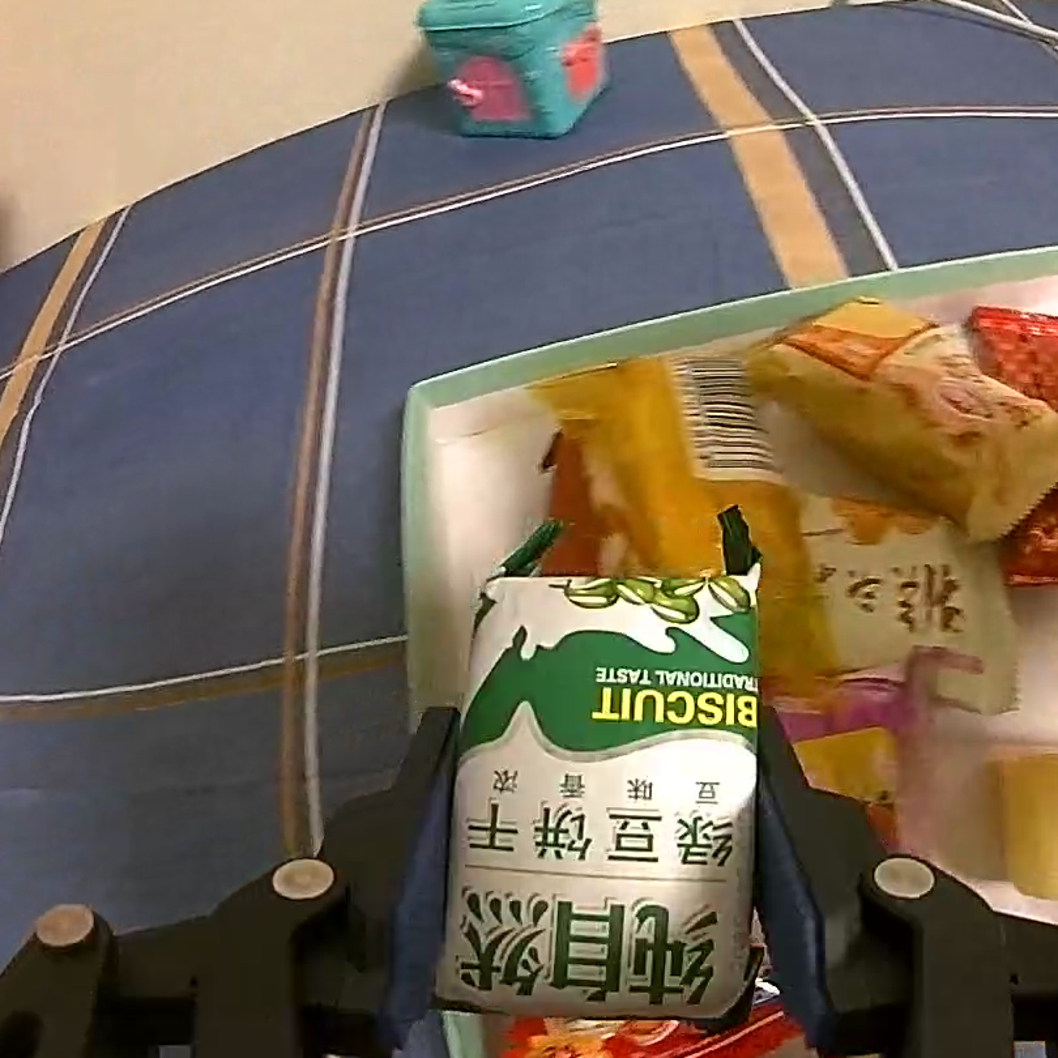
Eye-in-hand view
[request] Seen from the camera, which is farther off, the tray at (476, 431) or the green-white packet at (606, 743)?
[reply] Looks like the tray.
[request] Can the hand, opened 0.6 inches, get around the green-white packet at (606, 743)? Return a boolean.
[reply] False
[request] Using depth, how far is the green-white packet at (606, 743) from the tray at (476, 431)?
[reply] Somewhere around 19.6 centimetres.
